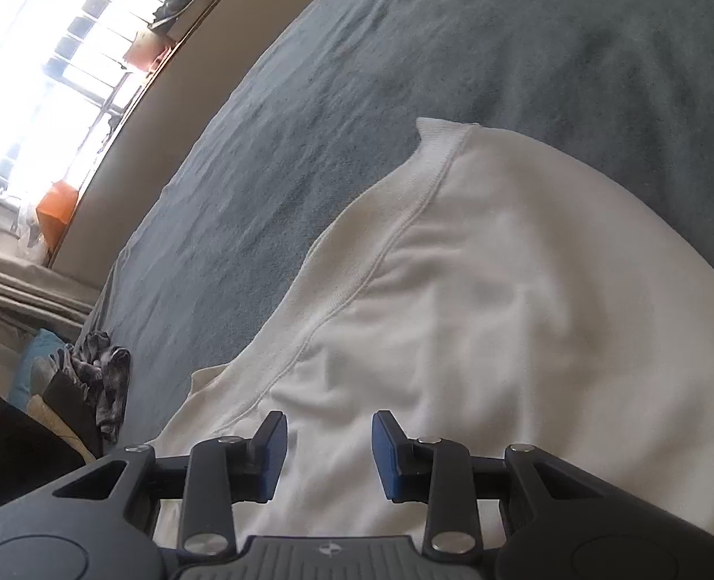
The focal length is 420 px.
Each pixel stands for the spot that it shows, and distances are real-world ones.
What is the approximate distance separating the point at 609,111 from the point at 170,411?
1.586 feet

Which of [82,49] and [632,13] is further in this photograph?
[82,49]

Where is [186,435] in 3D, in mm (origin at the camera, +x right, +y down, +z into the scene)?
(-156, 134, 348)

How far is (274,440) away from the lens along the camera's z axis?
0.103 m

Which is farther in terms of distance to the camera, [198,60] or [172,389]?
[198,60]

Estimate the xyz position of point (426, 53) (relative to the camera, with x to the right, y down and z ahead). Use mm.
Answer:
(70, -231, 358)

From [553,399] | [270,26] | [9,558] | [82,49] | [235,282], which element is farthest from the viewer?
[82,49]

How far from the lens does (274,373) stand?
0.977ft

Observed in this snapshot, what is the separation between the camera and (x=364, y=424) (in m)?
0.220

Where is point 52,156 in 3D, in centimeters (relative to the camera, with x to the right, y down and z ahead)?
(-163.4, -75.9, 175.8)

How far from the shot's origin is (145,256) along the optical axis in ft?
2.440

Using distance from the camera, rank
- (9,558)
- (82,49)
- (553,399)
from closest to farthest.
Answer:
(9,558) < (553,399) < (82,49)

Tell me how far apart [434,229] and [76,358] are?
76.9 centimetres

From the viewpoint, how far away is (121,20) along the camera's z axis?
59.99 inches

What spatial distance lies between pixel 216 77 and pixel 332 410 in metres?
1.485

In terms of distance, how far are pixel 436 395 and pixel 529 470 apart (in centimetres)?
11.9

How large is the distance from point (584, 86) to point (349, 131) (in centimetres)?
23.3

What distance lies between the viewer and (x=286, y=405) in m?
0.274

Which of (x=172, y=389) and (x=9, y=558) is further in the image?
(x=172, y=389)

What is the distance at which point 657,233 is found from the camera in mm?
156

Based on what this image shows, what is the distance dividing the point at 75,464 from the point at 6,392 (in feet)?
3.495

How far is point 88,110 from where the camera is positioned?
173.6 centimetres

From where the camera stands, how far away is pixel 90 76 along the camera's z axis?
1638mm
